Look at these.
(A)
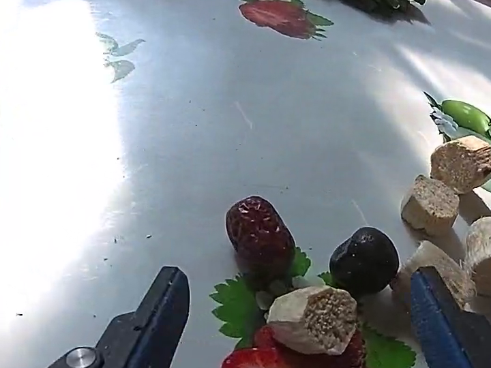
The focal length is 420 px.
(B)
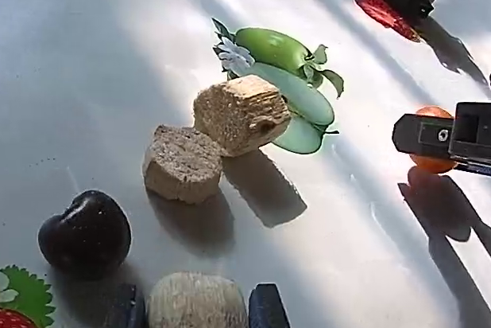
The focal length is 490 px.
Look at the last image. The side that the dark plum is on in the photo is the left.
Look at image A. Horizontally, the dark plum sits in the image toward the right.
